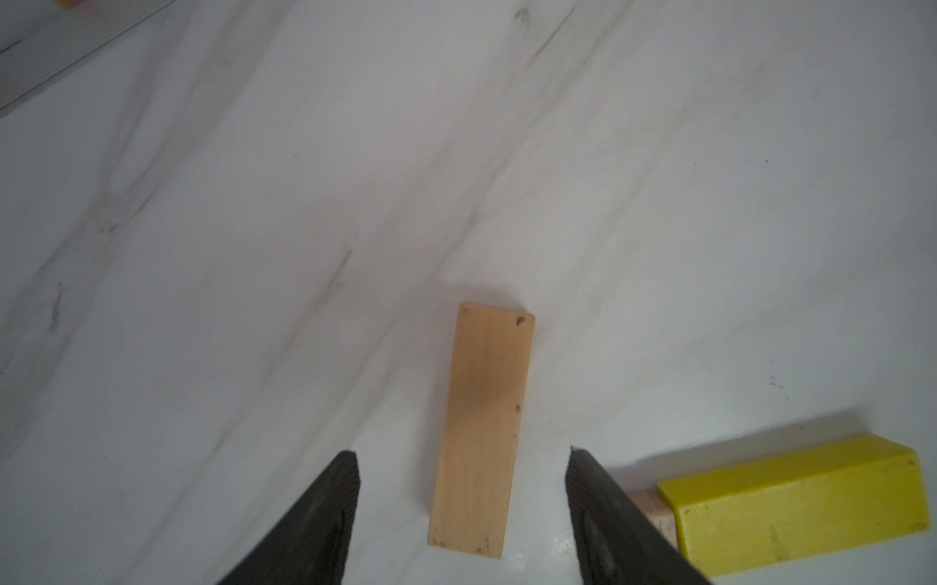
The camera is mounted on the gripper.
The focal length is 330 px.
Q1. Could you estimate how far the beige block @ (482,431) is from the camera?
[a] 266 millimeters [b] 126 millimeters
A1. b

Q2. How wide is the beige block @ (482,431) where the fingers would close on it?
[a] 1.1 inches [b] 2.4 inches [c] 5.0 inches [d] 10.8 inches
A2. a

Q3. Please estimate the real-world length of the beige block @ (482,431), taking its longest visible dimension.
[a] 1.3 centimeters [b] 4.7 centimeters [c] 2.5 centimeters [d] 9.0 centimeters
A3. d

